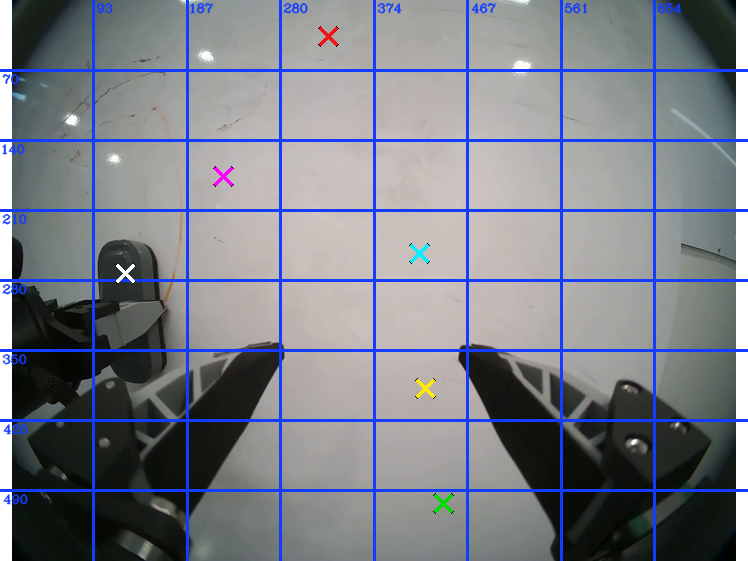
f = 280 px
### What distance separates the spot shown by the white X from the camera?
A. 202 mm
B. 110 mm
A

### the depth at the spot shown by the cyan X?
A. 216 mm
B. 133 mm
A

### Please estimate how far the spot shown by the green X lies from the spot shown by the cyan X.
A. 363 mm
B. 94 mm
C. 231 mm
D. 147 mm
C

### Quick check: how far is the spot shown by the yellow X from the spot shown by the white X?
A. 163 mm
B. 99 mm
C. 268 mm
C

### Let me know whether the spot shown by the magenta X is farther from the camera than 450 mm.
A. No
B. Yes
A

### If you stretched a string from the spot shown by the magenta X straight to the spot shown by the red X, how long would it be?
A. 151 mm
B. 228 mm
A

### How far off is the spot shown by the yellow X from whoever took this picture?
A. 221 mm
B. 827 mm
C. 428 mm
A

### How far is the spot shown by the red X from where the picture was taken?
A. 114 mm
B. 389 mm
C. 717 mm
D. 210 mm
D

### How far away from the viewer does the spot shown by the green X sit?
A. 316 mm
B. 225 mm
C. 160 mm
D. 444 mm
B

